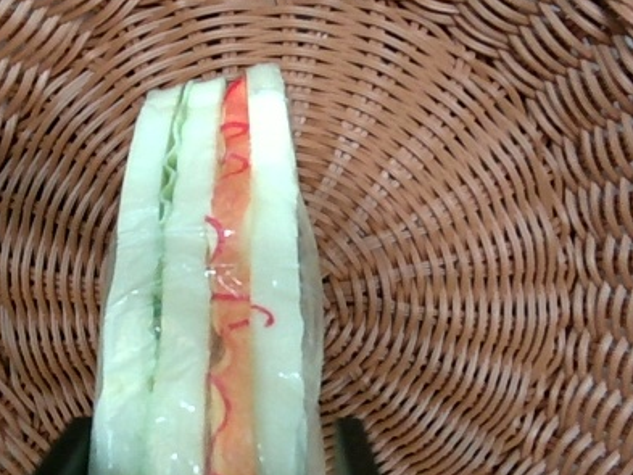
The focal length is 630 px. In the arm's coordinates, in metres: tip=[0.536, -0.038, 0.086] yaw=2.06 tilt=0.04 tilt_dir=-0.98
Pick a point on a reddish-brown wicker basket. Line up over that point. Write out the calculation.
Reddish-brown wicker basket: at (521, 173)
Spot straight below the gripper: (220, 445)
Error right in the image ≈ 0.100 m
Error up in the image ≈ 0.066 m
Image right, in the arm's axes = (cos(yaw), sin(yaw)) = (cos(2.06), sin(2.06)) = (-0.470, 0.883)
Image up, in the arm's axes = (-sin(yaw), cos(yaw)) = (-0.883, -0.470)
Move = error right * image right + error up * image up = 0.100 * (-0.470, 0.883) + 0.066 * (-0.883, -0.470) = (-0.105, 0.057) m
Target = tip + move = (0.536, -0.038) + (-0.105, 0.057) = (0.431, 0.019) m
Length of the move = sqrt((-0.105)^2 + 0.057^2) = 0.119 m
Lined up before the move (within 0.02 m)? 0.119 >= 0.02, so no
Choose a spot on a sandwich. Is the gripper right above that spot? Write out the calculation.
Sandwich: at (216, 366)
Spot straight below the gripper: (220, 445)
Error right in the image ≈ 0.001 m
Error up in the image ≈ 0.027 m
Image right, in the arm's axes = (cos(yaw), sin(yaw)) = (cos(2.06), sin(2.06)) = (-0.470, 0.883)
Image up, in the arm's axes = (-sin(yaw), cos(yaw)) = (-0.883, -0.470)
Move = error right * image right + error up * image up = 0.001 * (-0.470, 0.883) + 0.027 * (-0.883, -0.470) = (-0.024, -0.012) m
Target = tip + move = (0.536, -0.038) + (-0.024, -0.012) = (0.512, -0.050) m
Length of the move = sqrt((-0.024)^2 + (-0.012)^2) = 0.027 m
Lined up (within 0.02 m)? 0.027 >= 0.02, so no
